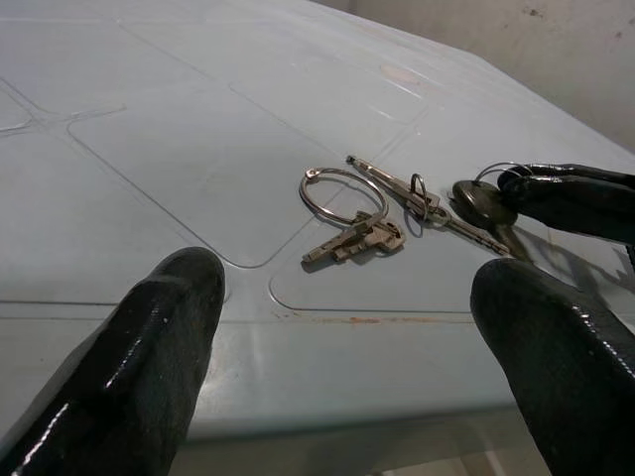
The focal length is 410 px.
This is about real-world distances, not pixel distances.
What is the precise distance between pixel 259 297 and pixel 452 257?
0.309 feet

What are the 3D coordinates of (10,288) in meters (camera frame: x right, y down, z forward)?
(-0.080, 0.013, 0.102)

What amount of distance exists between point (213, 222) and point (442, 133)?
231 millimetres

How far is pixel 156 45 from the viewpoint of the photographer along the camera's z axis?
0.922 ft

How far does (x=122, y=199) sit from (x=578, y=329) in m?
0.14

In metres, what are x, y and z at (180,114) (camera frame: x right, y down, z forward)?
(-0.074, -0.064, 0.207)

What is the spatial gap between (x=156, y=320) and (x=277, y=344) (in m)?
0.05

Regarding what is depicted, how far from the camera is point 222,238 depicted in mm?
142

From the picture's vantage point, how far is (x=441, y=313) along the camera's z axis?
0.474 feet

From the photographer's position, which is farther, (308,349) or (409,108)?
(409,108)

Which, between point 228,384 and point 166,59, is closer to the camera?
point 228,384

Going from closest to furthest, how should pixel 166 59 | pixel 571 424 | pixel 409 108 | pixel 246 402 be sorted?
pixel 571 424 < pixel 246 402 < pixel 166 59 < pixel 409 108

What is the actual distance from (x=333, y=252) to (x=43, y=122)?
132mm

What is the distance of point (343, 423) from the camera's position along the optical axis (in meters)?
0.10

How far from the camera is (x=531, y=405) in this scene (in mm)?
78

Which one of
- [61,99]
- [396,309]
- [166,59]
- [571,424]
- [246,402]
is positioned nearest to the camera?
[571,424]

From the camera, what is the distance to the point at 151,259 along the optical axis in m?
0.12

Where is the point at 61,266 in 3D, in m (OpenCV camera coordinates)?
(-0.073, 0.008, 0.112)

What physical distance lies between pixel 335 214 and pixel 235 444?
10.0cm

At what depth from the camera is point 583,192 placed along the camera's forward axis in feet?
0.64

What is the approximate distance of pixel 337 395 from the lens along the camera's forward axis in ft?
0.35

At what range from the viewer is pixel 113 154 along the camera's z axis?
162mm

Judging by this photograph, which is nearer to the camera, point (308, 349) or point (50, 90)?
point (308, 349)
